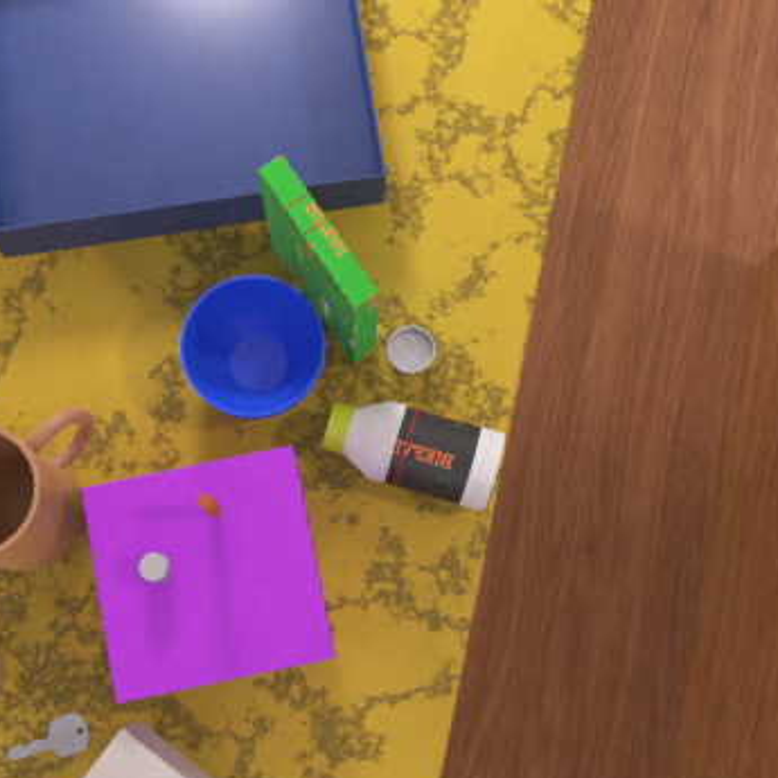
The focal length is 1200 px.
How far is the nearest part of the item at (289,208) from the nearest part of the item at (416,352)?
0.3 inches
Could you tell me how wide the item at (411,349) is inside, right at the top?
1.1 inches
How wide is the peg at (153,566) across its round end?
0.6 inches
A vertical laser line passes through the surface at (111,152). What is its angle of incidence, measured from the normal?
0°
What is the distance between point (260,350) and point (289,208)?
5.5 inches
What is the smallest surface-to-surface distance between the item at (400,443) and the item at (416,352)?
1.0 inches
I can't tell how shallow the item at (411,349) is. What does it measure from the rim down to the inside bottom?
0.4 inches
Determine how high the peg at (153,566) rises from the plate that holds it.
0.7 inches
